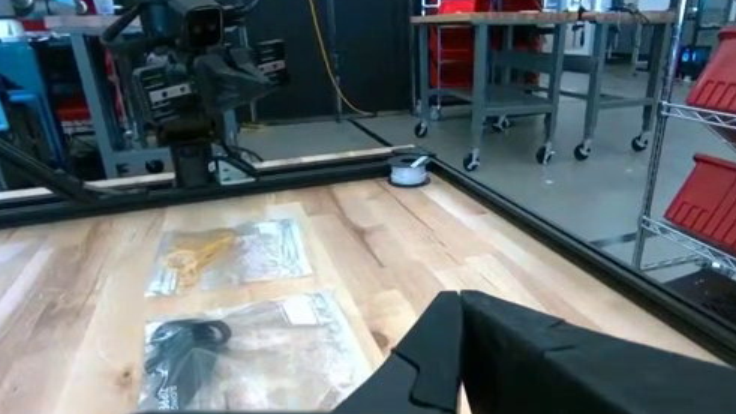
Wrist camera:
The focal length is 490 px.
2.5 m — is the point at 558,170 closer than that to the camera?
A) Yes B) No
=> B
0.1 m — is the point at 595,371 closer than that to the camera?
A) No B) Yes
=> B
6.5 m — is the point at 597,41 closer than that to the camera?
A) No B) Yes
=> B
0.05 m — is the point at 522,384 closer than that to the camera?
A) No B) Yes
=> A
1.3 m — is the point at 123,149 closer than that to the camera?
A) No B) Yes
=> A
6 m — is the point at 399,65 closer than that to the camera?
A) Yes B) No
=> A
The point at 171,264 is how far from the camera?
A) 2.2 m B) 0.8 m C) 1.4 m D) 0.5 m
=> D
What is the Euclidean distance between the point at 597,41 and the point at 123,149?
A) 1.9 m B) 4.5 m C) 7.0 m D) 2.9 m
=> D
